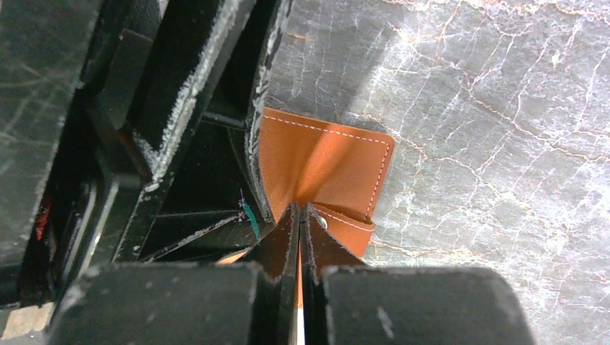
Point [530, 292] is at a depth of 18.0 cm.
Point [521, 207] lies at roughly 16.4 cm from the camera.
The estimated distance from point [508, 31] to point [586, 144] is 7.0 cm.
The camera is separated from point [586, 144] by 15.1 cm.
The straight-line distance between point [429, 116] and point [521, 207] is 7.2 cm.
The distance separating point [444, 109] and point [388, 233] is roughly 7.2 cm.
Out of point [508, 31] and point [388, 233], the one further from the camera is point [388, 233].
